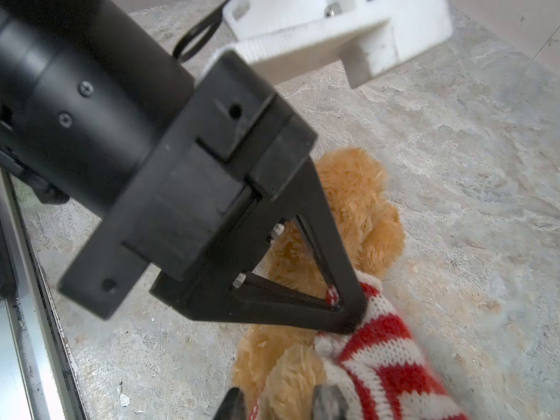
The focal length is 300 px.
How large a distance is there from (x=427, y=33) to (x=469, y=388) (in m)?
0.246

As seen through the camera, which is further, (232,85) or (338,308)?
(338,308)

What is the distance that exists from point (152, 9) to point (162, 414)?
0.503m

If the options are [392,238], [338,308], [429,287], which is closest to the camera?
[338,308]

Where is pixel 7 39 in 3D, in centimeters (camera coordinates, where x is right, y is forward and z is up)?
(-6.6, 7.3, 3.8)

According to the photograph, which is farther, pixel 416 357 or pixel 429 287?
pixel 429 287

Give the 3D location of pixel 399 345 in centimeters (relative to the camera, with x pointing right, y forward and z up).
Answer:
(4.9, 11.9, -5.2)

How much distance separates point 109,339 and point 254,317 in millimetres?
176

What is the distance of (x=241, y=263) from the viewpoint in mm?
100

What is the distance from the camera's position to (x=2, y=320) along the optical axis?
0.219m

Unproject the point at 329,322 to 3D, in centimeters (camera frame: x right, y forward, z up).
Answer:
(2.1, 12.4, -4.5)

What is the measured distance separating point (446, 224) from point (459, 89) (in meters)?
0.226

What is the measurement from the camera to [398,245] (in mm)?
204

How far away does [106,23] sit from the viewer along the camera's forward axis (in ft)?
0.272

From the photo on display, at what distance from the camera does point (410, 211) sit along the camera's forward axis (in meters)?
0.315

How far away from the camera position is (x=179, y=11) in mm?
469

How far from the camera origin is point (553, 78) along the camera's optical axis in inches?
18.68

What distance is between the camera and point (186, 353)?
8.72 inches

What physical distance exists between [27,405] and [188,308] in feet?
0.656

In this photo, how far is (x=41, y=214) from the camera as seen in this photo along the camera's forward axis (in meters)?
0.272

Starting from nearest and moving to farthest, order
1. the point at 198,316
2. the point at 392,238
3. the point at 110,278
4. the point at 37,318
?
the point at 110,278 < the point at 198,316 < the point at 392,238 < the point at 37,318

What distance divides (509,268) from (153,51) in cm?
34.4

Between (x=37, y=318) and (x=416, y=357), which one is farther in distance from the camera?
(x=37, y=318)
